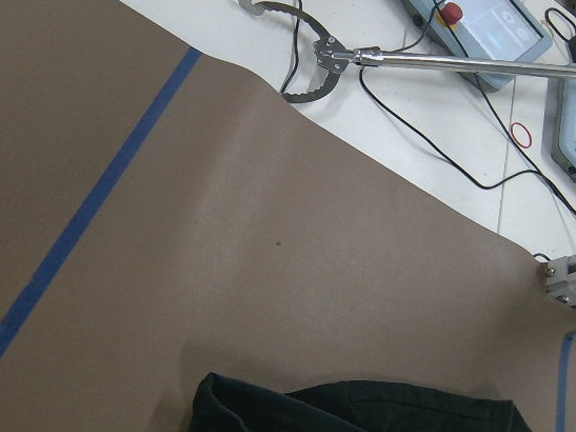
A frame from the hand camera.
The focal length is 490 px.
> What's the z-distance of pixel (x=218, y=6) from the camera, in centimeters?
Roughly 54.8 centimeters from the viewpoint.
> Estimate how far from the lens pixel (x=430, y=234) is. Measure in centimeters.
Depth: 41.6 centimeters.
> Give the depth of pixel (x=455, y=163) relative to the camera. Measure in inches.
I'd estimate 24.7 inches.
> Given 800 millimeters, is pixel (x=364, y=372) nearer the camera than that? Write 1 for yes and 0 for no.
1
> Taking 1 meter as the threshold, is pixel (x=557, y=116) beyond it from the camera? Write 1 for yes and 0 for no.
0
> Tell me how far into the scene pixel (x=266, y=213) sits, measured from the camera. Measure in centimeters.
It's about 35.6 centimeters away.
